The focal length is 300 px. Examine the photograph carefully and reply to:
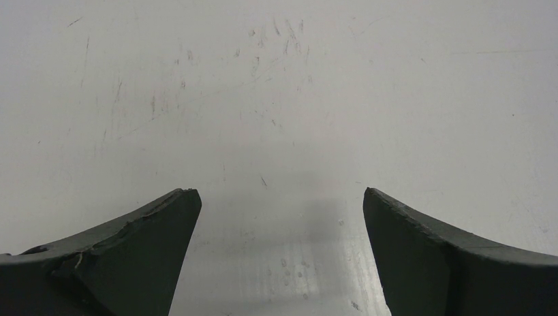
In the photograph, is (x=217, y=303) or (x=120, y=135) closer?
(x=217, y=303)

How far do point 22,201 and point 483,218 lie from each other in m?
0.316

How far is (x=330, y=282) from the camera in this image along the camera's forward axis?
18.9 centimetres

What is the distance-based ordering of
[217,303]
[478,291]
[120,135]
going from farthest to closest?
1. [120,135]
2. [217,303]
3. [478,291]

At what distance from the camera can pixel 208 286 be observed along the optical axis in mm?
187

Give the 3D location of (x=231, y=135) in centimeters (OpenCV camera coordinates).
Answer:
(-3.4, -1.7, 21.8)

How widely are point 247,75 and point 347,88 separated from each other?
0.259ft

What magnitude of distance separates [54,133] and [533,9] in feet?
1.311

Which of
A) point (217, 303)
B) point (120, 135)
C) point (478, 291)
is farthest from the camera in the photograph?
point (120, 135)

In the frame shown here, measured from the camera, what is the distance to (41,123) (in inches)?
8.63

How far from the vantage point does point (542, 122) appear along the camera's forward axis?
0.219m

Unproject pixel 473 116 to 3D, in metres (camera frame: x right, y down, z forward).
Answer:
(0.147, -0.031, 0.220)

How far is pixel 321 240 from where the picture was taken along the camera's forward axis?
0.644ft

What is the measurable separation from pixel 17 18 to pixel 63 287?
0.292 metres

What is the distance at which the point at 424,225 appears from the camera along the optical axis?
9.5cm

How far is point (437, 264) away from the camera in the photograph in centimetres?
8.0

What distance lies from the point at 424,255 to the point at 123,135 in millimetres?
209

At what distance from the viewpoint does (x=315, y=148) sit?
21.5cm

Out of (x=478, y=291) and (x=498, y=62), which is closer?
(x=478, y=291)

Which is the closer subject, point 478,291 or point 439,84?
point 478,291

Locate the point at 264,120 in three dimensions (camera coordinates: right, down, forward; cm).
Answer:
(-1.1, -2.8, 22.1)

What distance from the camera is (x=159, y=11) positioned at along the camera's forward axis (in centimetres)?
25.1
